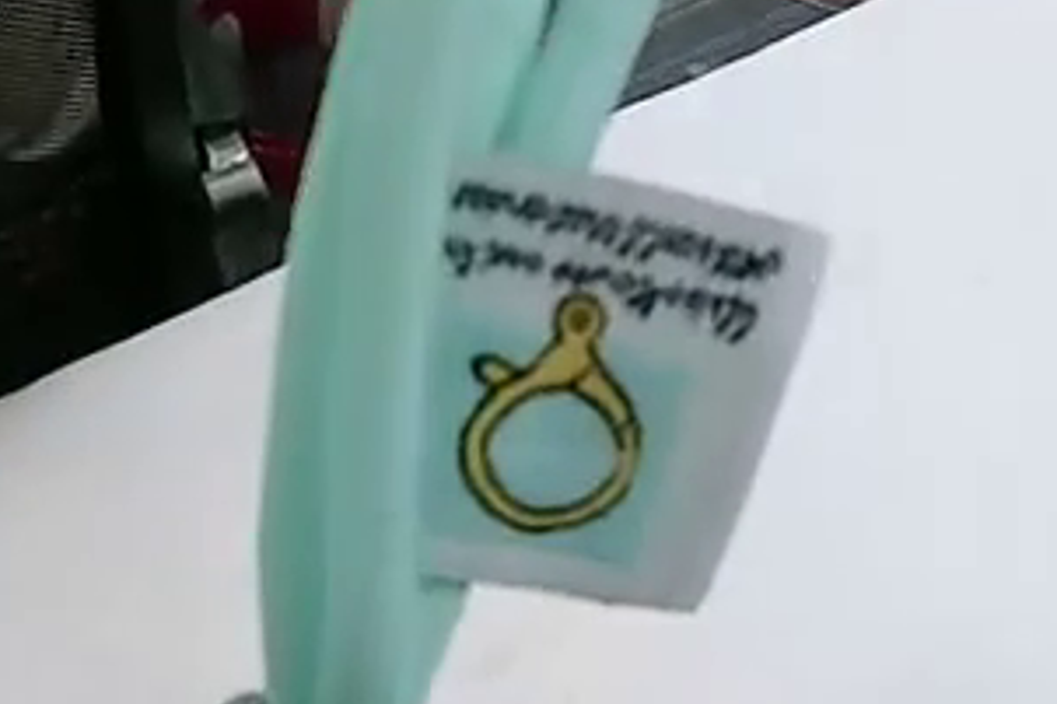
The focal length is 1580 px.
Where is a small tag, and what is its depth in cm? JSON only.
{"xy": [621, 320], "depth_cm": 12.2}
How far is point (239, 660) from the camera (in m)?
0.513
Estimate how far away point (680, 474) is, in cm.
12.7
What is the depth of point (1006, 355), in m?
0.601
